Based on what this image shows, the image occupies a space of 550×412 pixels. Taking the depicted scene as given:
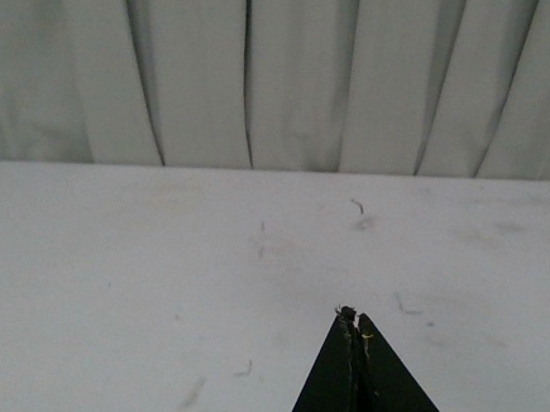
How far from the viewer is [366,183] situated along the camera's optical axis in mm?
676

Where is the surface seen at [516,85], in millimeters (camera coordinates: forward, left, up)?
(593, -292, 146)

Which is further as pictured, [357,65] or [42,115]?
[42,115]

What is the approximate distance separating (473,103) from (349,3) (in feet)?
0.654

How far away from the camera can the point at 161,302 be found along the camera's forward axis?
0.482 metres

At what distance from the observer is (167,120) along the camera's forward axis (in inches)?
25.78

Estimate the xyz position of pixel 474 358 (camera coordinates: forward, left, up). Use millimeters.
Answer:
(421, -171, -130)

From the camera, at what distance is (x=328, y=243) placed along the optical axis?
22.20 inches

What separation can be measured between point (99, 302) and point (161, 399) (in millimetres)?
136

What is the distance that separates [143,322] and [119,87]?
1.017 feet

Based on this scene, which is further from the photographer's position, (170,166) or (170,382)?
(170,166)

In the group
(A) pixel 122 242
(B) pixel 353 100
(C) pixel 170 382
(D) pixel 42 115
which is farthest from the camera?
(D) pixel 42 115

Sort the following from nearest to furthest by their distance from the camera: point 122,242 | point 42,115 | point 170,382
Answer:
point 170,382 < point 122,242 < point 42,115

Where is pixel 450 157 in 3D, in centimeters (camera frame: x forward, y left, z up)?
(67.2, -23.8, 6.6)

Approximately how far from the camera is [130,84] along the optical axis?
2.044ft

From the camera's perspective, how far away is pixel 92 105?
64.4cm

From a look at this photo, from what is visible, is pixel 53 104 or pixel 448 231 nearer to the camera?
pixel 448 231

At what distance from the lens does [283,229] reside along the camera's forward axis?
584 mm

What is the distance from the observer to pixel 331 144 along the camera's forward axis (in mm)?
670

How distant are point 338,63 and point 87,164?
371 millimetres

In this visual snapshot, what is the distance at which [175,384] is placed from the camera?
399 mm

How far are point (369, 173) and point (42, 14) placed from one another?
0.449m

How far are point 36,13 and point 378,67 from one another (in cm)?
40.3
